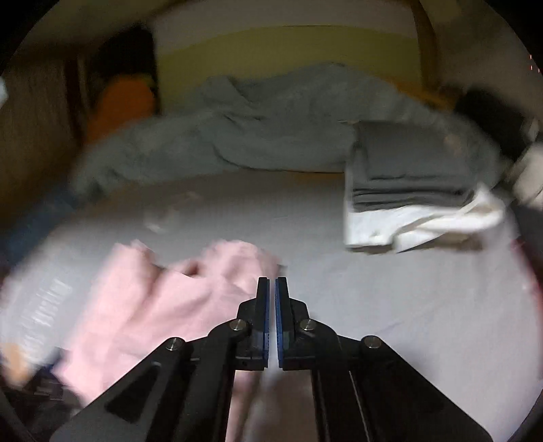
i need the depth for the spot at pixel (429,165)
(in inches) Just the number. 6.9
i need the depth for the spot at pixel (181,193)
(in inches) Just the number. 17.3
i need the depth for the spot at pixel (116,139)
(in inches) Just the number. 22.3
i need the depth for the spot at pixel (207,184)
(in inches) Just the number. 18.0
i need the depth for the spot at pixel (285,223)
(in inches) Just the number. 11.4
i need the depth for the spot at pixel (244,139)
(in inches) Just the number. 17.8
